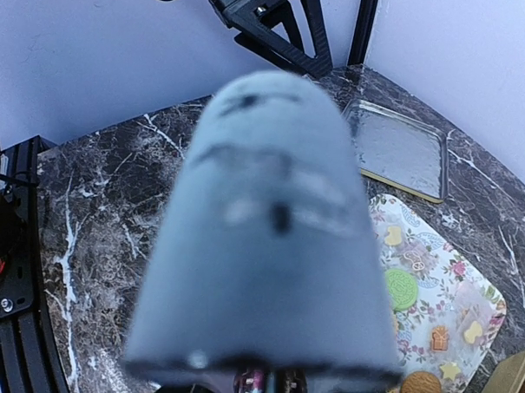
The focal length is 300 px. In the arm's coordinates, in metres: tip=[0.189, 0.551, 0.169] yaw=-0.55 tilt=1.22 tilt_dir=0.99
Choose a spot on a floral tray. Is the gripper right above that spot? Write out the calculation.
Floral tray: pixel (448, 331)
Where the gripper would land: (252, 383)
Offset right in the image ≈ 0.189 m
Offset up in the image ≈ 0.031 m
Image right, in the arm's axes = (cos(yaw), sin(yaw)) = (cos(-0.55), sin(-0.55)) = (0.853, -0.523)
Image up, in the arm's axes = (-sin(yaw), cos(yaw)) = (0.523, 0.853)
Move = offset right · image right + offset up · image up = 0.189 · (0.853, -0.523) + 0.031 · (0.523, 0.853) = (0.177, -0.072) m
Target = tip + move = (0.189, 0.551) + (0.177, -0.072) = (0.366, 0.479) m
Length of the move = √(0.177² + (-0.072)²) = 0.191 m
Lined up (within 0.02 m)? 0.191 ≥ 0.02, so no
